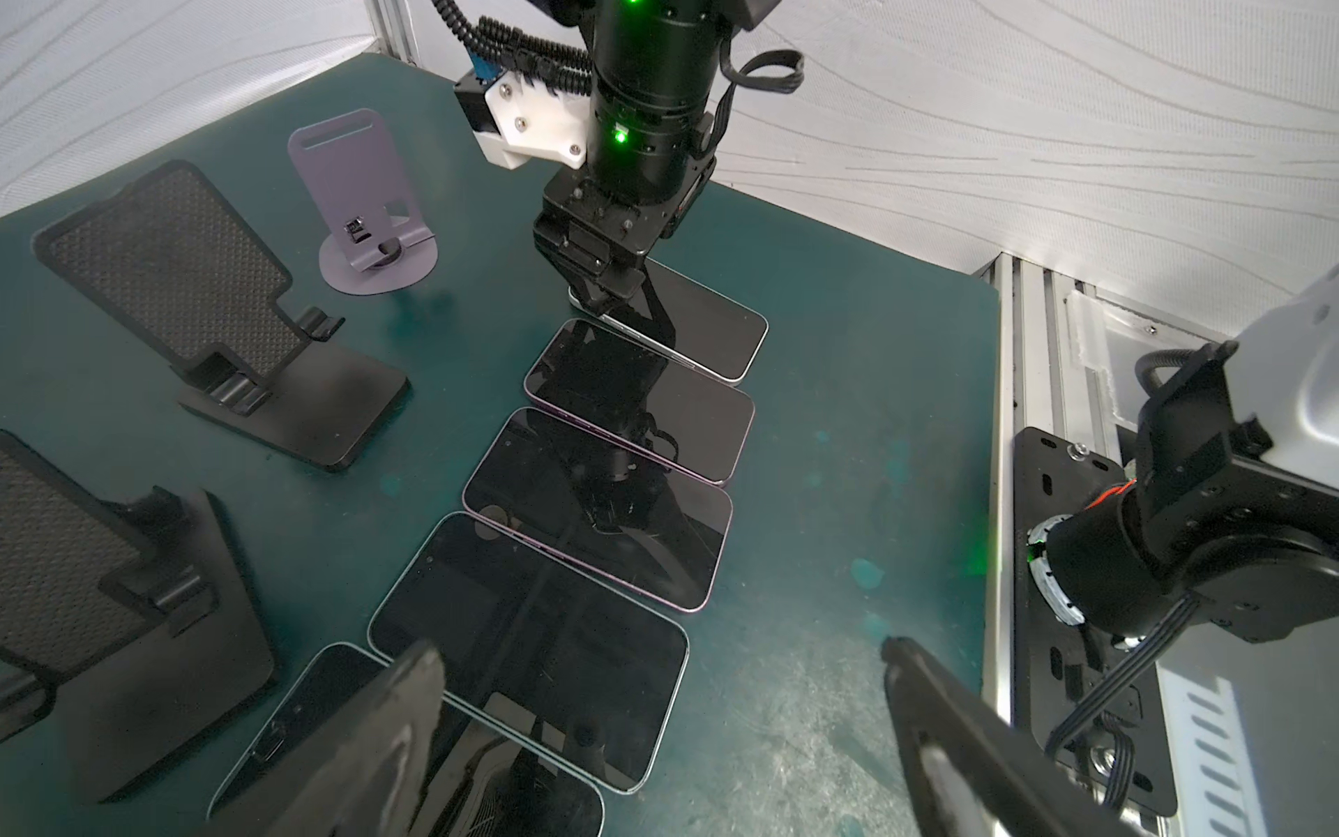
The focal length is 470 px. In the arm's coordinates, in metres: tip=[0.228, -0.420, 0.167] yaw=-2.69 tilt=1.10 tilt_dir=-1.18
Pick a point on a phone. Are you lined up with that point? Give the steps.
Phone: at (565, 660)
Going straight down, the gripper lands at: (620, 727)
Offset right in the picture ≈ -0.028 m
Offset up in the picture ≈ 0.026 m
Picture right, in the arm's axes = (cos(yaw), sin(yaw)) = (cos(-2.69), sin(-2.69)) = (-0.900, -0.436)
Picture up, in the arm's axes = (-sin(yaw), cos(yaw)) = (0.436, -0.900)
Move = offset right × picture right + offset up × picture up = -0.028 × (-0.900, -0.436) + 0.026 × (0.436, -0.900) = (0.037, -0.011) m
Goal = tip + move = (0.228, -0.420) + (0.037, -0.011) = (0.265, -0.431) m
Distance to move = √(0.037² + (-0.011)²) = 0.039 m
Lined up (within 0.02 m)? 0.039 ≥ 0.02, so no
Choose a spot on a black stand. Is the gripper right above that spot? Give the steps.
Black stand: at (155, 251)
Going straight down, the gripper lands at: (620, 727)
Offset right in the picture ≈ -0.217 m
Offset up in the picture ≈ 0.161 m
Picture right, in the arm's axes = (cos(yaw), sin(yaw)) = (cos(-2.69), sin(-2.69)) = (-0.900, -0.436)
Picture up, in the arm's axes = (-sin(yaw), cos(yaw)) = (0.436, -0.900)
Move = offset right × picture right + offset up × picture up = -0.217 × (-0.900, -0.436) + 0.161 × (0.436, -0.900) = (0.265, -0.050) m
Goal = tip + move = (0.228, -0.420) + (0.265, -0.050) = (0.493, -0.470) m
Distance to move = √(0.265² + (-0.050)²) = 0.270 m
Lined up (within 0.02 m)? 0.270 ≥ 0.02, so no
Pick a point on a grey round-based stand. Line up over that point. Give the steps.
Grey round-based stand: at (379, 280)
Going straight down, the gripper lands at: (620, 727)
Offset right in the picture ≈ -0.190 m
Offset up in the picture ≈ 0.262 m
Picture right, in the arm's axes = (cos(yaw), sin(yaw)) = (cos(-2.69), sin(-2.69)) = (-0.900, -0.436)
Picture up, in the arm's axes = (-sin(yaw), cos(yaw)) = (0.436, -0.900)
Move = offset right × picture right + offset up × picture up = -0.190 × (-0.900, -0.436) + 0.262 × (0.436, -0.900) = (0.285, -0.153) m
Goal = tip + move = (0.228, -0.420) + (0.285, -0.153) = (0.513, -0.573) m
Distance to move = √(0.285² + (-0.153)²) = 0.323 m
Lined up to begin with (within 0.02 m)? 0.323 ≥ 0.02, so no
